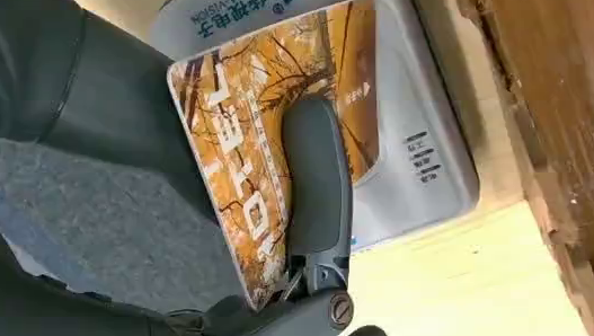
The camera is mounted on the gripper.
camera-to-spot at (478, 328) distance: 28.5 centimeters
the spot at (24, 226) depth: 129.0 centimeters
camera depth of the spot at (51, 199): 123.3 centimeters
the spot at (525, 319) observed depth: 27.9 centimeters
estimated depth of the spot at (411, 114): 17.9 centimeters
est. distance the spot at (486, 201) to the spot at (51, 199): 123.4 centimeters
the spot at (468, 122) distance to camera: 20.1 centimeters
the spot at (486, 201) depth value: 22.6 centimeters
